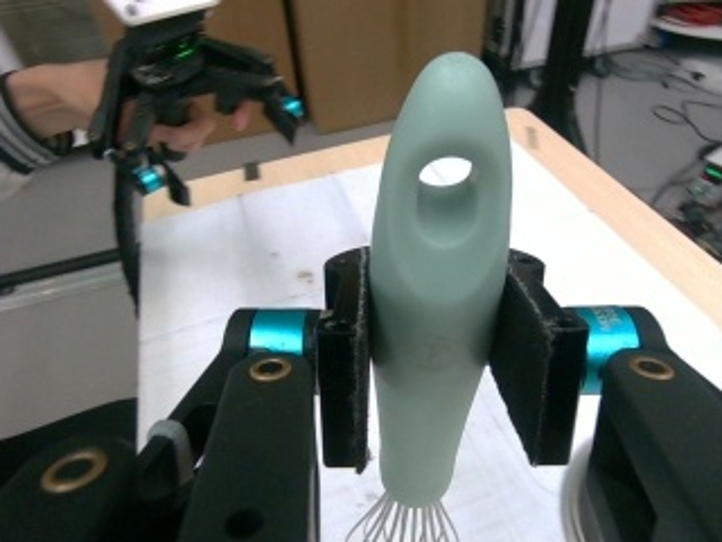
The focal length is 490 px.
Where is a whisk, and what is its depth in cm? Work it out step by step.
Pixel: (441, 222)
Opposite edges: (371, 293), (497, 304)
Apparent size = √((497 - 371)² + (304 - 293)²) = 126 px
Actual size ≈ 2.3 cm
Distance from the camera = focal length · actual size / apparent size = 490 · 2.3 / 126 = 8.9 cm
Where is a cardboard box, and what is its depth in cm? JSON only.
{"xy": [260, 30], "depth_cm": 183.6}
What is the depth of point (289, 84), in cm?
198.6
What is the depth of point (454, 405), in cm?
11.0
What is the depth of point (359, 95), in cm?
201.1
